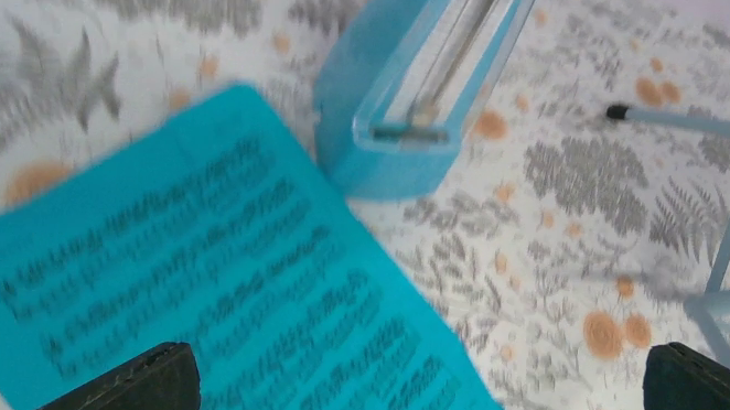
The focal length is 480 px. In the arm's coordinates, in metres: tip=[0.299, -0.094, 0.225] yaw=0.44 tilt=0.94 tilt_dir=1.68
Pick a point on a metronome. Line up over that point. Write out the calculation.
Metronome: at (422, 49)
Going straight down, the gripper lands at: (272, 401)
Gap right in the picture ≈ 0.041 m
Gap up in the picture ≈ 0.169 m
Picture right, in the arm's axes = (cos(yaw), sin(yaw)) = (cos(0.44), sin(0.44)) = (0.905, 0.426)
Picture up, in the arm's axes = (-sin(yaw), cos(yaw)) = (-0.426, 0.905)
Move = gap right × picture right + gap up × picture up = 0.041 × (0.905, 0.426) + 0.169 × (-0.426, 0.905) = (-0.035, 0.170) m
Goal = tip + move = (0.299, -0.094) + (-0.035, 0.170) = (0.264, 0.076) m
Length of the move = √((-0.035)² + 0.170²) = 0.174 m
Lined up before the move (within 0.02 m)? 0.174 ≥ 0.02, so no
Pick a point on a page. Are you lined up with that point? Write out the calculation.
Page: at (199, 246)
Going straight down, the gripper lands at: (272, 401)
Gap right in the picture ≈ -0.055 m
Gap up in the picture ≈ 0.088 m
Picture right, in the arm's axes = (cos(yaw), sin(yaw)) = (cos(0.44), sin(0.44)) = (0.905, 0.426)
Picture up, in the arm's axes = (-sin(yaw), cos(yaw)) = (-0.426, 0.905)
Move = gap right × picture right + gap up × picture up = -0.055 × (0.905, 0.426) + 0.088 × (-0.426, 0.905) = (-0.087, 0.056) m
Goal = tip + move = (0.299, -0.094) + (-0.087, 0.056) = (0.212, -0.038) m
Length of the move = √((-0.087)² + 0.056²) = 0.103 m
Lined up (within 0.02 m)? 0.103 ≥ 0.02, so no
